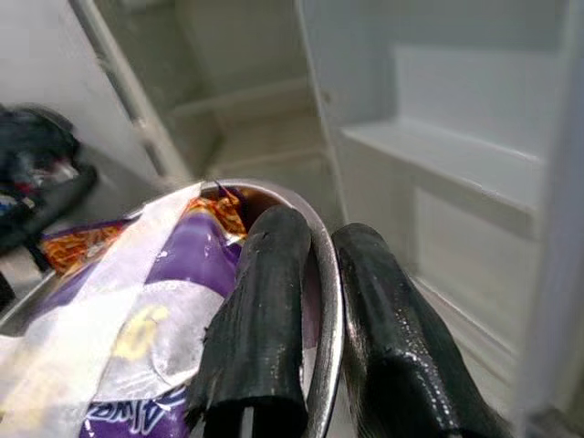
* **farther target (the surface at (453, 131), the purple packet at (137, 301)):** The surface at (453, 131)
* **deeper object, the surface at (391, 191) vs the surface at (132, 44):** The surface at (132, 44)
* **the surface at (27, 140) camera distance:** 104.8 centimeters
